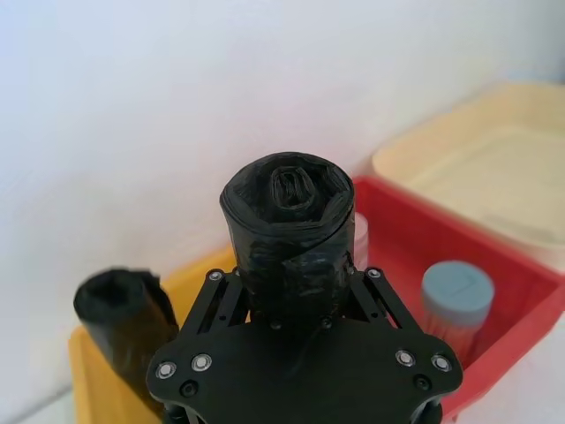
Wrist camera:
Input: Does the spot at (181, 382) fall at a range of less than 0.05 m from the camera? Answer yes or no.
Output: No.
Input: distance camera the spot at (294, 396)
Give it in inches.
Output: 4 in.
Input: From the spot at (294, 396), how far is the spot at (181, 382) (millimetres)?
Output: 33 mm.
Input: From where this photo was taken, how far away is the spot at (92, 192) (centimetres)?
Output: 28 cm.
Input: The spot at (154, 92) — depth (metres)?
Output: 0.28 m.
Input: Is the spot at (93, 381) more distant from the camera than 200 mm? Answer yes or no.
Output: Yes.
